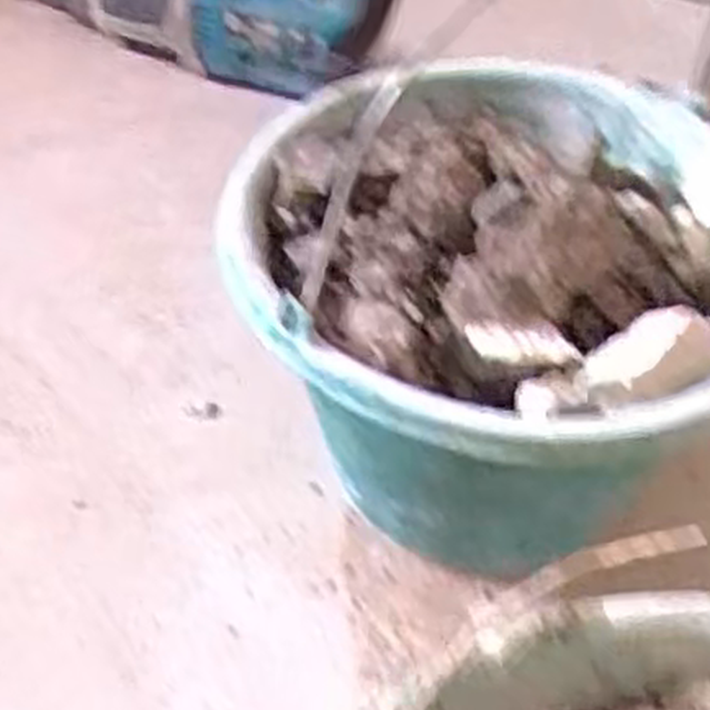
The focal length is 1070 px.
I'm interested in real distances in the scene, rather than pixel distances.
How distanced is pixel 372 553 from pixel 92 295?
0.275 meters

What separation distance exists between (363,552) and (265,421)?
0.355 ft

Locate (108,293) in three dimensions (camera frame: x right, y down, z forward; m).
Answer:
(-0.168, -0.042, 0.719)

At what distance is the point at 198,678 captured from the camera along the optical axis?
1.722ft

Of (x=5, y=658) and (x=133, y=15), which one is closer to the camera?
(x=5, y=658)

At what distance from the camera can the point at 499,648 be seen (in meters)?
0.350

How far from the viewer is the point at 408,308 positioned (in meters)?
0.467

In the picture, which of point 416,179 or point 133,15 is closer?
point 416,179

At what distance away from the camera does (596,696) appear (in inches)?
14.13

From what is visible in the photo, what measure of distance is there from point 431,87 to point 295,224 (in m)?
0.146

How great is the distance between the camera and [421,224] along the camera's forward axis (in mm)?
480

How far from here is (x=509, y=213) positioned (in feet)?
1.520

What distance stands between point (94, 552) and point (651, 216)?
1.100 feet

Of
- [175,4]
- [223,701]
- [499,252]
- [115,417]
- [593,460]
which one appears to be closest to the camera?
[593,460]

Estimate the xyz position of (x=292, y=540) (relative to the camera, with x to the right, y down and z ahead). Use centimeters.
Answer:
(-3.5, 10.2, 58.2)

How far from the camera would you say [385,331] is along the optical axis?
0.464 metres

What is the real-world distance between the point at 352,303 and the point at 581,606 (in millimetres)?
177

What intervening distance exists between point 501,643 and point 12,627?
294 mm

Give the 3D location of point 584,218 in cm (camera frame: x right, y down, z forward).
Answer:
(9.8, -5.8, 46.4)

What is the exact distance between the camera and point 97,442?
62.3 cm

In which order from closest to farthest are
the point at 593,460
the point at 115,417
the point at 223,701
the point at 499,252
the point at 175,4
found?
the point at 593,460 → the point at 499,252 → the point at 223,701 → the point at 115,417 → the point at 175,4

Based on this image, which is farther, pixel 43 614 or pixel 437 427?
pixel 43 614

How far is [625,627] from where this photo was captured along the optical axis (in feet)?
1.175
